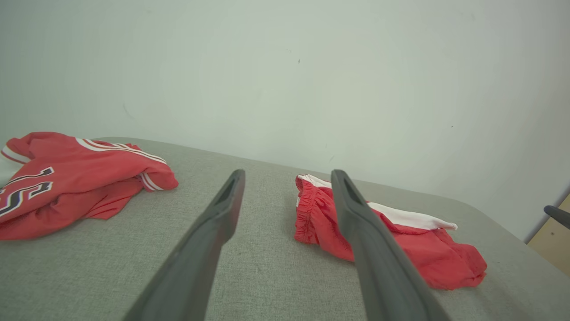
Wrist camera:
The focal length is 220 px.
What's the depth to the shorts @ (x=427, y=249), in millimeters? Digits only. 272
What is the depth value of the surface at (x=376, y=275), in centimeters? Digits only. 5.9
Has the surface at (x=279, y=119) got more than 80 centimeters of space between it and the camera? No.
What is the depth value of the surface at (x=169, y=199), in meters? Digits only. 0.288
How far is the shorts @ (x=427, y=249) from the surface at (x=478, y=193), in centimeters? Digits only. 82.0
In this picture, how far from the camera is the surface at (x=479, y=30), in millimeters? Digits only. 602
